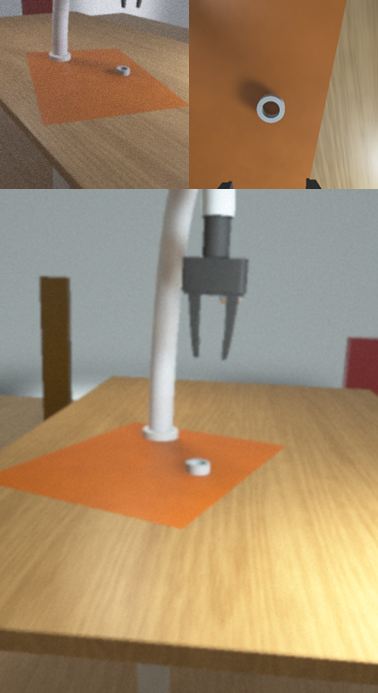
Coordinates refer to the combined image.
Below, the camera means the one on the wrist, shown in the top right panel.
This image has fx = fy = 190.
<question>camera to the spot at pixel column 311, row 122 distance pls
Use centimetres.</question>
<answer>Roughly 35.7 centimeters from the viewpoint.</answer>
<question>camera to the spot at pixel column 260, row 96 distance pls
Use centimetres.</question>
<answer>Roughly 34.5 centimeters from the viewpoint.</answer>
<question>camera to the spot at pixel column 355, row 2 distance pls
Use centimetres.</question>
<answer>Roughly 31.2 centimeters from the viewpoint.</answer>
<question>camera to the spot at pixel column 335, row 174 distance pls
Use centimetres.</question>
<answer>Roughly 38.6 centimeters from the viewpoint.</answer>
<question>camera to the spot at pixel column 309, row 169 distance pls
Use centimetres.</question>
<answer>Roughly 38.2 centimeters from the viewpoint.</answer>
<question>camera to the spot at pixel column 246, row 7 distance pls
Use centimetres.</question>
<answer>Roughly 31.3 centimeters from the viewpoint.</answer>
<question>Give me the range from the camera to the spot at pixel column 271, row 117. Use centimetres.</question>
<answer>It's roughly 33.6 centimeters from the lens.</answer>
<question>Using depth, how far is the spot at pixel column 355, row 2 from the spot at pixel column 309, row 169? Use centimetres.</question>
<answer>Estimated: 31.4 centimeters.</answer>
